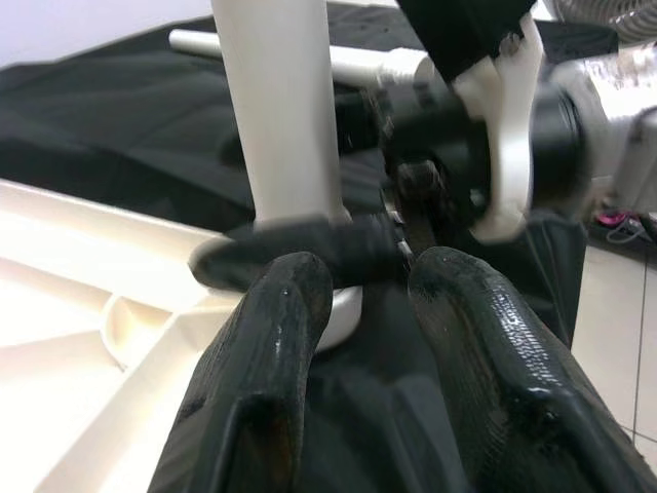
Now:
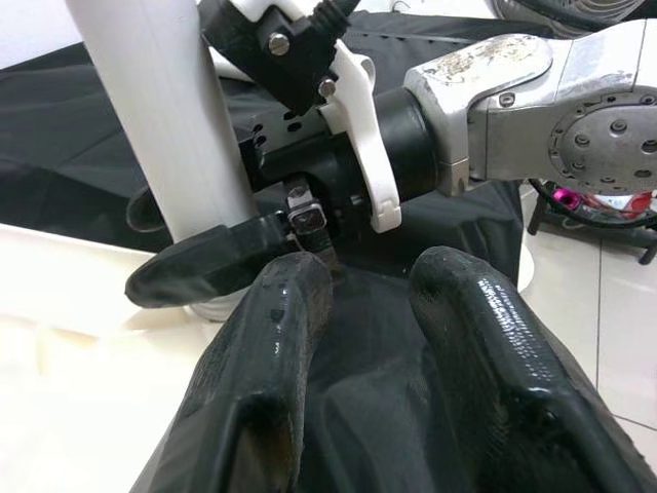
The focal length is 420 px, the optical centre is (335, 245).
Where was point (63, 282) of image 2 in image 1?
[134, 258]
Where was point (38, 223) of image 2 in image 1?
[107, 201]
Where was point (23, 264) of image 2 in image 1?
[96, 238]
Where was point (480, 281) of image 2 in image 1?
on the gripper
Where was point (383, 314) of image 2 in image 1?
hidden
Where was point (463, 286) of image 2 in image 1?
on the gripper
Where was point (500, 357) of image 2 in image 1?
on the gripper
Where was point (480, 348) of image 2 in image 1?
on the gripper
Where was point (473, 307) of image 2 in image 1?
on the gripper
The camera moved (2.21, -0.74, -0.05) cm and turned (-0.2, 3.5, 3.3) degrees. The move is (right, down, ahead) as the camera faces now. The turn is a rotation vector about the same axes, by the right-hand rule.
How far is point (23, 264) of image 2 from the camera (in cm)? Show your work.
Same point in image 1: (96, 238)
Lens distortion: small
With the camera's turn undone = (96, 238) rotated by (0.2, -3.5, -3.3) degrees = (61, 251)
Parallax in x = 61 - 23 = 38 px
Pixels from centre = 61 - 335 = -274 px
Depth = (focal length * move right - pixels from centre * move ahead) / parallax = (420 * 2.21 - (-274) * (-0.05)) / 38 = (928.2 - 13.7) / 38 = 914.5 / 38 = 24.1 cm
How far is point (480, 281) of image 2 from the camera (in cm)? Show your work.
Same point in image 1: it moves with the camera, so can't triangulate
Depth ~ 7.3 cm
